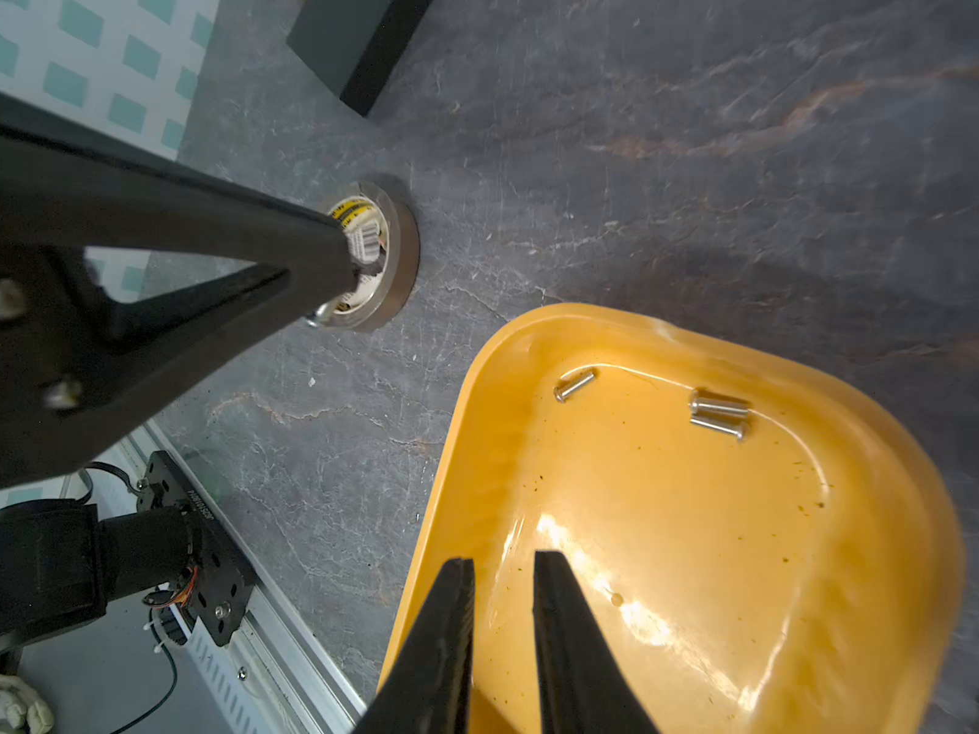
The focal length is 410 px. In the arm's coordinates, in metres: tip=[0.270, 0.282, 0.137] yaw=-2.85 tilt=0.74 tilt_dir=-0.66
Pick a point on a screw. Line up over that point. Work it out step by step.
Screw: pixel (62, 396)
Where the gripper would land: (626, 494)
Gap right in the picture ≈ -0.077 m
Gap up in the picture ≈ 0.041 m
Picture right, in the arm's axes = (cos(yaw), sin(yaw)) = (cos(-2.85), sin(-2.85)) = (-0.958, -0.287)
Picture up, in the arm's axes = (-sin(yaw), cos(yaw)) = (0.287, -0.958)
Move = gap right × picture right + gap up × picture up = -0.077 × (-0.958, -0.287) + 0.041 × (0.287, -0.958) = (0.086, -0.017) m
Goal = tip + move = (0.270, 0.282) + (0.086, -0.017) = (0.356, 0.265) m
Length of the move = √(0.086² + (-0.017)²) = 0.088 m
Lined up to begin with (within 0.02 m)? 0.088 ≥ 0.02, so no
